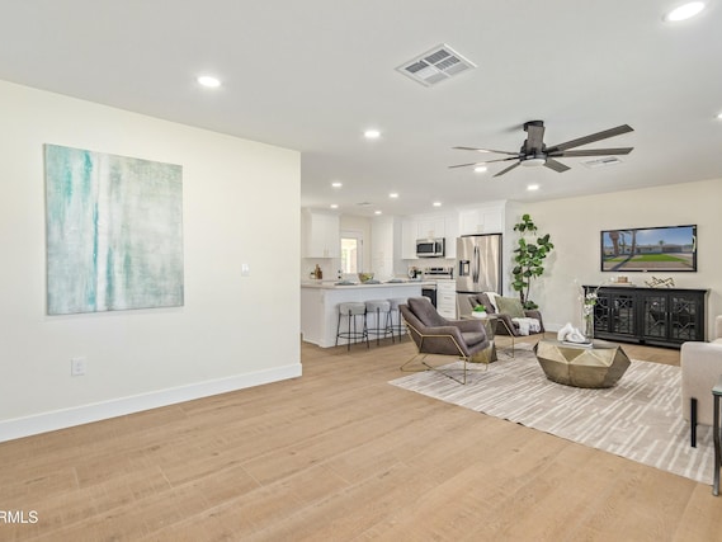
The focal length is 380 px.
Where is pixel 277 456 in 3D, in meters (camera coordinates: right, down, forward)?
(-0.56, 1.25, 2.57)

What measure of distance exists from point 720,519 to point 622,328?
16.7 ft

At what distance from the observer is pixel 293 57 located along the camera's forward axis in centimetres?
246

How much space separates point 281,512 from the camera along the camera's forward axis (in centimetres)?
198

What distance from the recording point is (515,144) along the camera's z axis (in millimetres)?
4158

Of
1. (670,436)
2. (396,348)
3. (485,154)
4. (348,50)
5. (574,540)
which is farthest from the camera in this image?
(396,348)

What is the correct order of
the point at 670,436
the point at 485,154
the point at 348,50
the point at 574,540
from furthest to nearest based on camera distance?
the point at 485,154 → the point at 670,436 → the point at 348,50 → the point at 574,540

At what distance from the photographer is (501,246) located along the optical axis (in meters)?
7.55

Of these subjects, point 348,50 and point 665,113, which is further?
point 665,113

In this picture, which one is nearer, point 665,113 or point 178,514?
point 178,514

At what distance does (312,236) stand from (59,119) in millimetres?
5974

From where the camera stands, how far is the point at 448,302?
868cm

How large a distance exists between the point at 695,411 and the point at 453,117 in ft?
9.56

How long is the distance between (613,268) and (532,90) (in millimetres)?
5091

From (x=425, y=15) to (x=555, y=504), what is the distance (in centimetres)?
270

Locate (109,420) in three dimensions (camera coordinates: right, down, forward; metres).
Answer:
(-2.07, 1.23, 3.12)

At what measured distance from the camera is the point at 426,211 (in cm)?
925

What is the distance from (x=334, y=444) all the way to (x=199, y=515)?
1012 mm

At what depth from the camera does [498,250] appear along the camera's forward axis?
758cm

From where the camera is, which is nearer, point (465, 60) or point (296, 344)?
point (465, 60)

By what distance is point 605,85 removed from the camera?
9.39ft

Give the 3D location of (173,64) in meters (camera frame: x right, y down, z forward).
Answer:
(-1.25, -1.38, 2.53)

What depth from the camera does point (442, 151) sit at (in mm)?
4475
